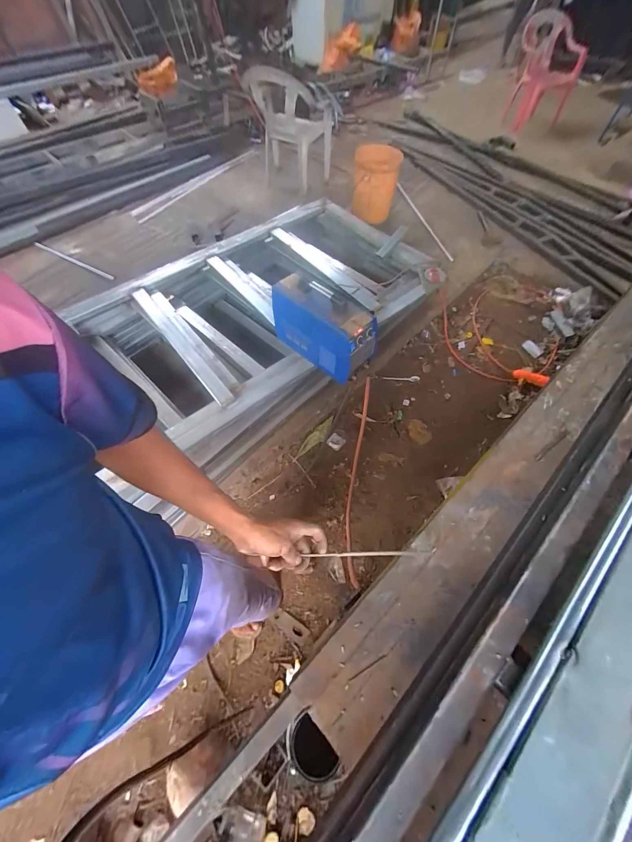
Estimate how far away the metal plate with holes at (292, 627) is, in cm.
117.7
